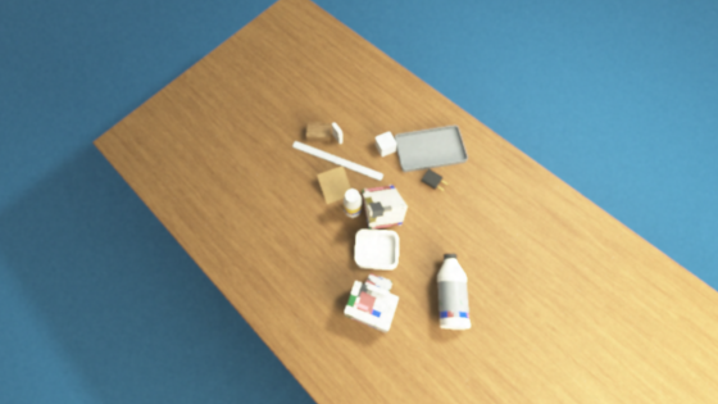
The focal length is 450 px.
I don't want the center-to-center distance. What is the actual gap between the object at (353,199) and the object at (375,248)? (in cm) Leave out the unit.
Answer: 4.4
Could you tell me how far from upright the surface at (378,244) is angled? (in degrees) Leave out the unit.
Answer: 90
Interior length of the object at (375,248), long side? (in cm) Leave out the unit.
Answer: 9.1
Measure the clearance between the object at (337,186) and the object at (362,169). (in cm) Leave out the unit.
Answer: 1.2
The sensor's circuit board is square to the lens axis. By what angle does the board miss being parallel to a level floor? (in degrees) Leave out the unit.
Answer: 20
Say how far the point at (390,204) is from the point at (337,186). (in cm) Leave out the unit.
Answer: 17.6
